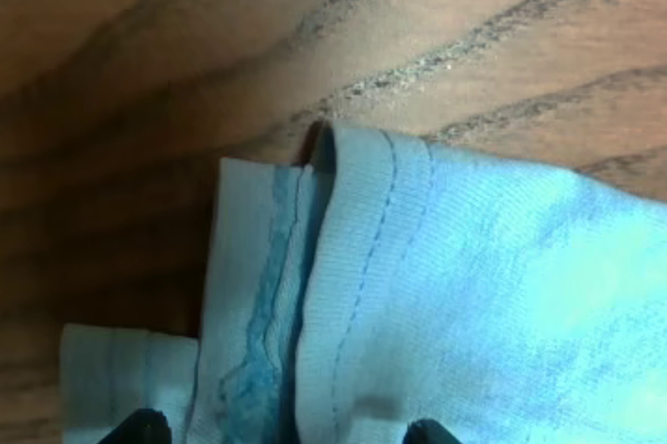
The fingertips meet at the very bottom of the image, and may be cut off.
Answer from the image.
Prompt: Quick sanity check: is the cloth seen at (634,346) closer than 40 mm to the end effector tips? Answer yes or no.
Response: No.

